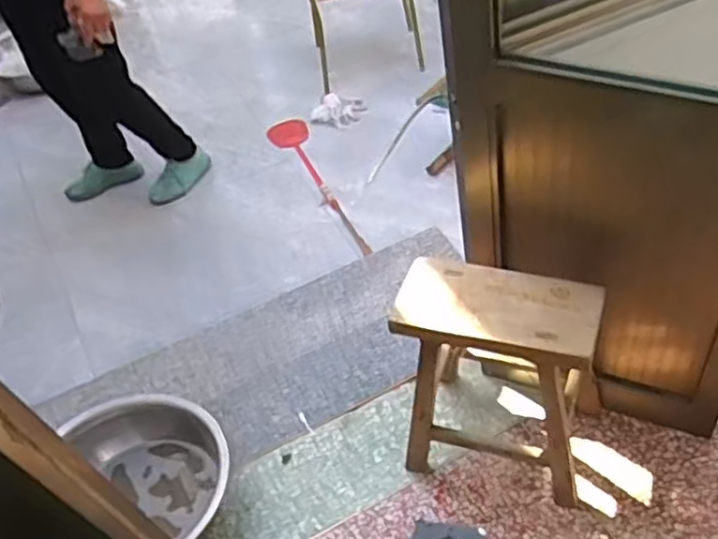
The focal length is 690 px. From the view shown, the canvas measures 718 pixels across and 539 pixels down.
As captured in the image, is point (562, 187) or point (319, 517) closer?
point (562, 187)

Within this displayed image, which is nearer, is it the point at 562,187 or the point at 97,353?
the point at 562,187

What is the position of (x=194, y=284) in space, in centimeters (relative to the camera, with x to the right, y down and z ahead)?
(-46.6, 5.8, 221.5)

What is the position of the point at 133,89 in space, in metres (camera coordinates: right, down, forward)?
(-0.622, -0.500, 2.304)

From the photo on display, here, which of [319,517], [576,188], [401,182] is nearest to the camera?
[576,188]

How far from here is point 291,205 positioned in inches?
93.72

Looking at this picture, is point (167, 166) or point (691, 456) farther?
point (167, 166)

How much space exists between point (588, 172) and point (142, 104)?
1.604m

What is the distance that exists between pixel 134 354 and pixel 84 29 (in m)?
0.806

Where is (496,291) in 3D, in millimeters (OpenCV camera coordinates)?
(240, 39, 1195)

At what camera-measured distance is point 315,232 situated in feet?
7.430

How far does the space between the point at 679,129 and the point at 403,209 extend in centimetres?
133.4

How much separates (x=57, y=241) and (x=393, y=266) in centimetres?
112.0

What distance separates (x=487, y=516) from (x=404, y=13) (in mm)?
2071

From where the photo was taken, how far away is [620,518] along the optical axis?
4.233 feet

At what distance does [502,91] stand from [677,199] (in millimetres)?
334

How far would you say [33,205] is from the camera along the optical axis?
8.563 ft

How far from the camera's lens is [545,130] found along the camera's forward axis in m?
1.097

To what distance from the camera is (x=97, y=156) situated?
251.4 centimetres

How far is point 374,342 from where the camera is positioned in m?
1.723

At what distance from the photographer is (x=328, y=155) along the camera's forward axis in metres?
2.561

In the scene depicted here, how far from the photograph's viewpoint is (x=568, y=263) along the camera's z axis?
1.313 meters

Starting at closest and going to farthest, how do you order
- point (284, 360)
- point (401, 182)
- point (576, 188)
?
point (576, 188) → point (284, 360) → point (401, 182)
